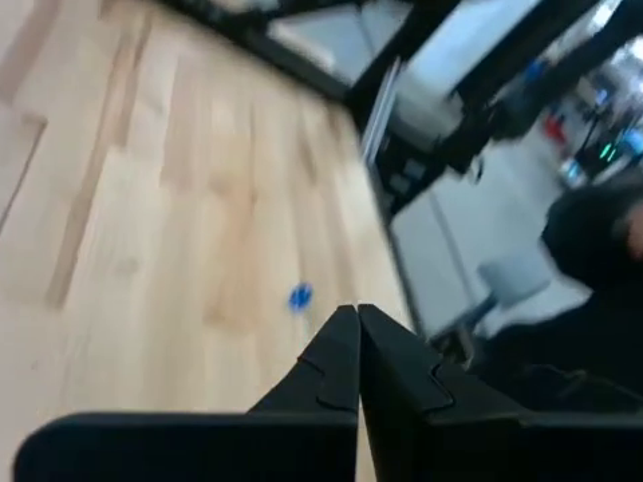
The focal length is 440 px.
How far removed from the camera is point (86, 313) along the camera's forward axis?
254mm

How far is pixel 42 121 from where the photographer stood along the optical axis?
0.317 meters

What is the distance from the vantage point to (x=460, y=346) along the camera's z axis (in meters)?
0.400

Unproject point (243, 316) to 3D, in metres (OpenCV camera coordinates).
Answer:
(-0.059, 0.057, 0.325)

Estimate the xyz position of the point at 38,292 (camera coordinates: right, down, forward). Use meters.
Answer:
(-0.162, 0.030, 0.245)

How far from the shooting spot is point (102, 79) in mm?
385

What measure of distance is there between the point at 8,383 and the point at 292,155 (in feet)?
1.191

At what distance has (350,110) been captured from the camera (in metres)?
0.684

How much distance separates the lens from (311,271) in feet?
1.328

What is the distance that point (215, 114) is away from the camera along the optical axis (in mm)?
460

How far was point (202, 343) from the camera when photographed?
29.0 centimetres

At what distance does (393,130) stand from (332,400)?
27.83 inches

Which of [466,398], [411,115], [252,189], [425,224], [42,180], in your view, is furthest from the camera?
[425,224]

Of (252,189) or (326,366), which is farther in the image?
(252,189)

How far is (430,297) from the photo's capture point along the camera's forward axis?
215.6 centimetres

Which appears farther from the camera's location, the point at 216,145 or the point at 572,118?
the point at 572,118

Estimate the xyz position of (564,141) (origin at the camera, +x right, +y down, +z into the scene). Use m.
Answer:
(2.766, -1.135, 4.937)

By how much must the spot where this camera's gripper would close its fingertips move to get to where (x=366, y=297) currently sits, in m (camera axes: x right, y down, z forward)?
(0.035, 0.037, 0.322)

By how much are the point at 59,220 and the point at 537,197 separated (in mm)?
4942

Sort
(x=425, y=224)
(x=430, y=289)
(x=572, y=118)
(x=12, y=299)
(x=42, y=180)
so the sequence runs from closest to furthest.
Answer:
(x=12, y=299)
(x=42, y=180)
(x=430, y=289)
(x=425, y=224)
(x=572, y=118)

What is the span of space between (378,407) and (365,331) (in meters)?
0.015

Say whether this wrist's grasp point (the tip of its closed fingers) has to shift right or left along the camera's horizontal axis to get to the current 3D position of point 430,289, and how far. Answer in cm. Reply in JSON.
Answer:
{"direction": "right", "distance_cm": 54.1}

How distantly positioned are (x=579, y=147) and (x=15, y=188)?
5565mm

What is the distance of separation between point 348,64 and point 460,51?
3.759 m

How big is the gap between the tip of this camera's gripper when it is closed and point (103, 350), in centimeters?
19.9

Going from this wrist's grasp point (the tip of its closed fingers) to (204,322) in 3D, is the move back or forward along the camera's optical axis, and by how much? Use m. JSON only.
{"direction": "forward", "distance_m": 0.191}
